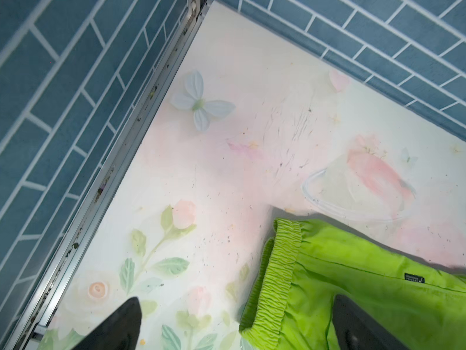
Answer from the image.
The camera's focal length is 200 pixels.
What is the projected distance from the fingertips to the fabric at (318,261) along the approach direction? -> The approach depth from the fingertips to the fabric at (318,261) is about 8.0 in.
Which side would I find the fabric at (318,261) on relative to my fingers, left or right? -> With the gripper as reference, the fabric at (318,261) sits to the right.
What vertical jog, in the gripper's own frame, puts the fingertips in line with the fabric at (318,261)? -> For the arm to point straight at the fabric at (318,261), its up/down shift in the gripper's own frame is 7.2 in down.
